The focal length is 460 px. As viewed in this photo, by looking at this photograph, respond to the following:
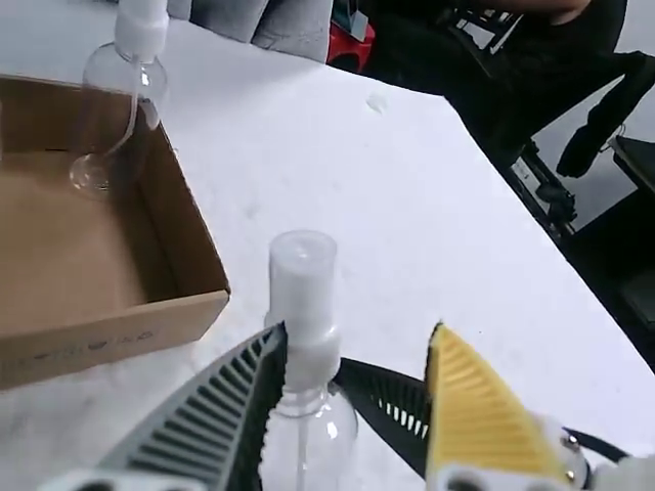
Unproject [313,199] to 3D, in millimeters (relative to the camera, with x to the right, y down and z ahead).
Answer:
(-14, -43, 413)

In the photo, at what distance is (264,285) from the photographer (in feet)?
1.068

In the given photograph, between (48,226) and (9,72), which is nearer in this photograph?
(48,226)

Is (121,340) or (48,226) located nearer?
(121,340)

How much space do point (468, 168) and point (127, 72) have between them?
45.4 centimetres

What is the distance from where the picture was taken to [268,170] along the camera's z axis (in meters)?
0.412

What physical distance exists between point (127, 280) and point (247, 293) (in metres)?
0.075

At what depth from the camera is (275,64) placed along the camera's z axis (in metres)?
0.543

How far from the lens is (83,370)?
237mm

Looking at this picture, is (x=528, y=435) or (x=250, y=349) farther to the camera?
(x=250, y=349)

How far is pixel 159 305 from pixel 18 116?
0.548 feet

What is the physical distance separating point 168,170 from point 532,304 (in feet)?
1.164

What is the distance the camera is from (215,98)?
446 millimetres

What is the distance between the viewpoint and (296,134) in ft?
1.539

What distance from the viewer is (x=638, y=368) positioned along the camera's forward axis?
0.459m

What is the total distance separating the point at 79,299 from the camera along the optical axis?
0.261 m

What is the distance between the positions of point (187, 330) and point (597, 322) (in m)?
0.426

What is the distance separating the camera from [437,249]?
444 millimetres

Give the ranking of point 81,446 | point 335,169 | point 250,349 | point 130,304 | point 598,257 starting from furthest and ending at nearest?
point 598,257 > point 335,169 > point 130,304 > point 81,446 > point 250,349

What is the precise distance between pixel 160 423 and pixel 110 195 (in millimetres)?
263

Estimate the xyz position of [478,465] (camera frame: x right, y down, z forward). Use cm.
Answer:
(2.6, 3.7, 7.9)

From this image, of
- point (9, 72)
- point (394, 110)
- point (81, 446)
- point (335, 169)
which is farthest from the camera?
point (394, 110)

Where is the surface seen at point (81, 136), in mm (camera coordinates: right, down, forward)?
(-154, -69, 288)
